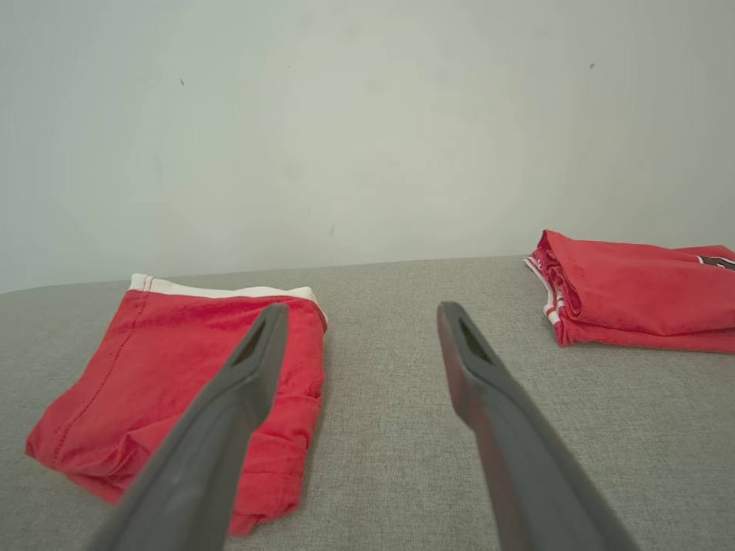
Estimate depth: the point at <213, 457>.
The distance from the camera to the point at <213, 457> comes out to 2.5 inches.
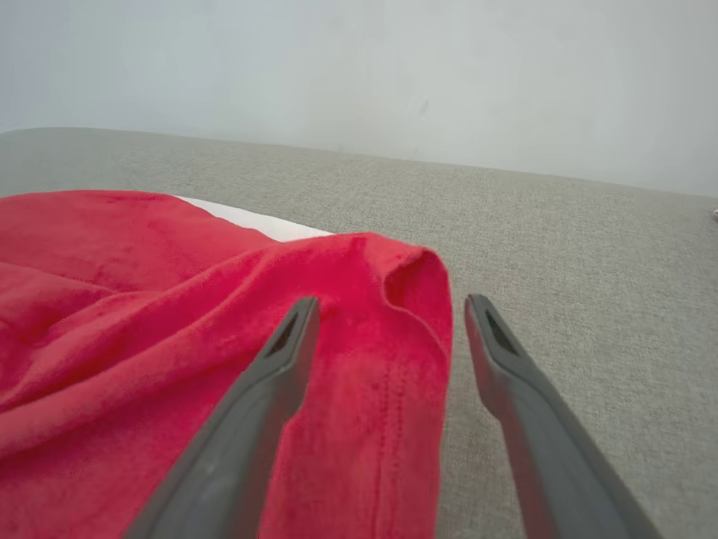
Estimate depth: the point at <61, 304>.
The distance from the camera to the point at <61, 304> comes out to 6.2 inches.
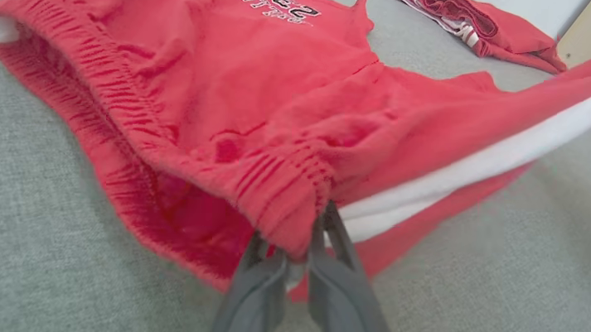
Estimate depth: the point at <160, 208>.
The distance from the camera to the point at <160, 208> comes out to 6.1 inches.
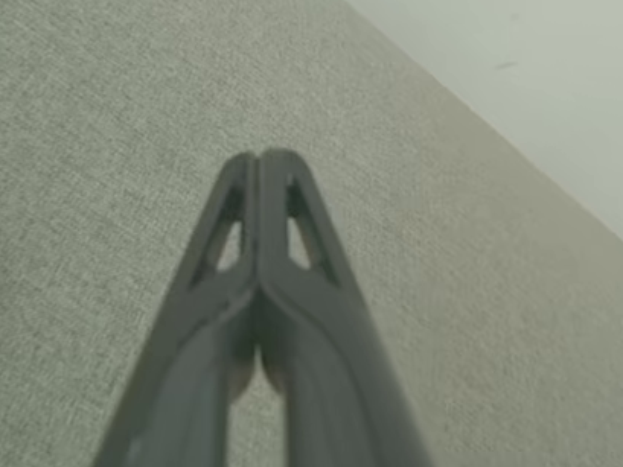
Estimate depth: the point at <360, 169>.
The distance from the camera to the point at <360, 169> comes out to 12.6 inches.
